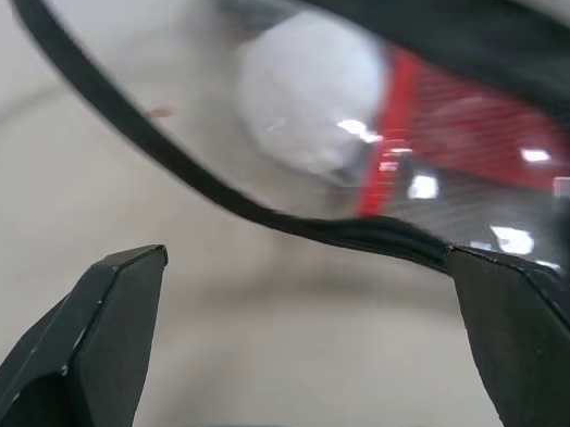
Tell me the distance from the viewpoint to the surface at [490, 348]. Approximately 8.5 centimetres.
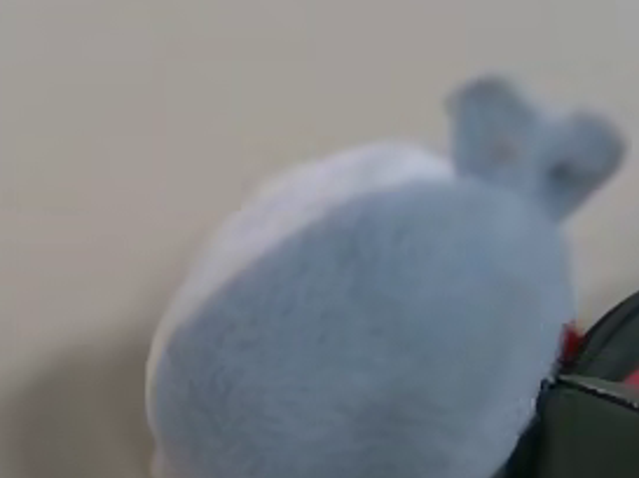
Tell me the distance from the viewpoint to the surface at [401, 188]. Approximately 14.7 centimetres.
